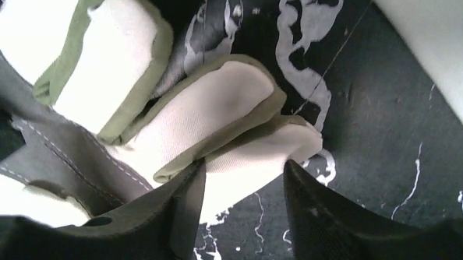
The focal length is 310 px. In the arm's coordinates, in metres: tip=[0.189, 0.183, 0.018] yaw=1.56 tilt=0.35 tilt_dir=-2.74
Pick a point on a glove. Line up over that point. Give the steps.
Glove: pixel (82, 36)
Where the gripper would land: (244, 166)
Offset right in the picture ≈ -0.056 m
Offset up in the picture ≈ 0.065 m
Picture right, in the arm's axes = (cos(yaw), sin(yaw)) = (cos(1.56), sin(1.56)) = (0.011, 1.000)
Picture up, in the arm's axes = (-sin(yaw), cos(yaw)) = (-1.000, 0.011)
Move = offset right × picture right + offset up × picture up = -0.056 × (0.011, 1.000) + 0.065 × (-1.000, 0.011) = (-0.066, -0.055) m
New position = tip + move = (0.189, 0.183) + (-0.066, -0.055) = (0.123, 0.128) m
Length of the move = √((-0.066)² + (-0.055)²) = 0.086 m
Lined up before moving (within 0.02 m)? 0.086 ≥ 0.02, so no
